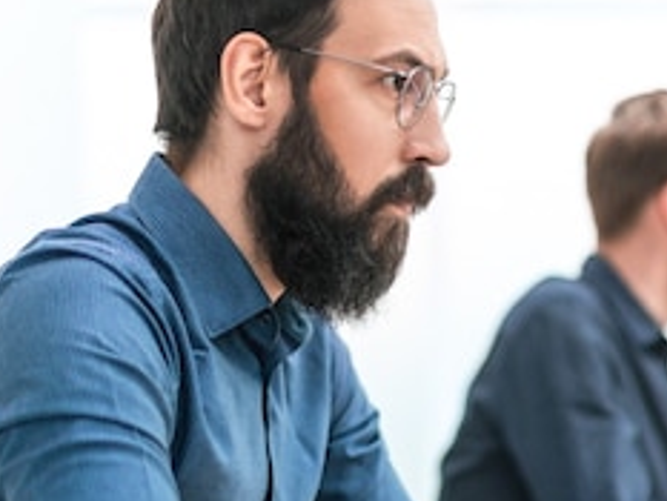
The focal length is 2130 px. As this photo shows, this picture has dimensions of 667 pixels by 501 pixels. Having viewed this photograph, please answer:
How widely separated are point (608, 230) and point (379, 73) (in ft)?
4.88

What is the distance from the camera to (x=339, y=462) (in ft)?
6.56

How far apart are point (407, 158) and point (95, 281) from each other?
15.5 inches

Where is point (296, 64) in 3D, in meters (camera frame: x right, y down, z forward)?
(-0.03, -0.16, 1.86)

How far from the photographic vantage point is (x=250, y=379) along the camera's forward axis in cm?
181

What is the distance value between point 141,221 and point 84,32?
4.24m

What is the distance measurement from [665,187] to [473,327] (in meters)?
2.88

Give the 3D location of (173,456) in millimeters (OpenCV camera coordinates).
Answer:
(-126, 162, 1687)

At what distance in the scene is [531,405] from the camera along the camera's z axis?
291 centimetres

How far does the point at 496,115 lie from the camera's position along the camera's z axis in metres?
6.10

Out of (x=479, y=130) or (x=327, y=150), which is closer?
(x=327, y=150)

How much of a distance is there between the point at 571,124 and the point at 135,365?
4648 mm

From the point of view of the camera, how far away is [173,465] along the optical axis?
5.54ft

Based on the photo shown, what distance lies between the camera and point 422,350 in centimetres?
610

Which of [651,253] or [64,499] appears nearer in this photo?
[64,499]

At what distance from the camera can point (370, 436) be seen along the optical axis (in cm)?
204

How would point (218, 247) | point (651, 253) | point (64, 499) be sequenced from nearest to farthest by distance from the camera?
point (64, 499), point (218, 247), point (651, 253)

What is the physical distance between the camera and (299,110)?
73.1 inches

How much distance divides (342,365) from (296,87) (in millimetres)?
313

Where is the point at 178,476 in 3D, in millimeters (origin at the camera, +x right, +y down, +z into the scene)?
(-121, 178, 1685)

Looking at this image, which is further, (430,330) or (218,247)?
(430,330)

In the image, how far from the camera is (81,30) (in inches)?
234

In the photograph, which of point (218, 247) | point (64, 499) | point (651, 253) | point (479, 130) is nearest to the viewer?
point (64, 499)
